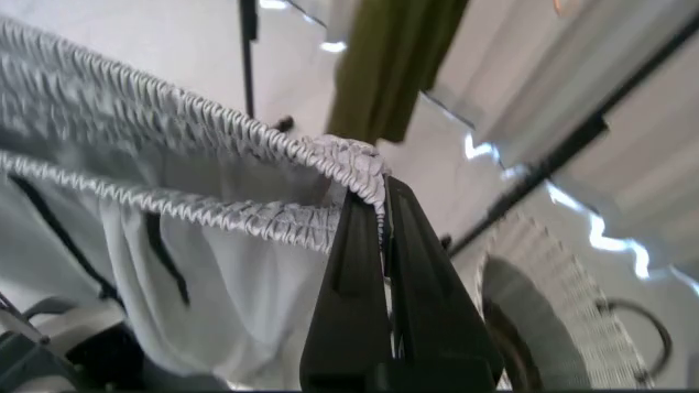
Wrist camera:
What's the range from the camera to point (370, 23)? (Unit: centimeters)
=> Around 58.8cm
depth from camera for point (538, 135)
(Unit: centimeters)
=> Around 129.7cm
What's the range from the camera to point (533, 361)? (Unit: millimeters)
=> Around 894mm
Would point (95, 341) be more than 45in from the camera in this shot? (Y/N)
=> N
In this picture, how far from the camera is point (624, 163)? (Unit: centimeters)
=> Around 125.2cm
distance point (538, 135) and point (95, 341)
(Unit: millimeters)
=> Around 1426mm
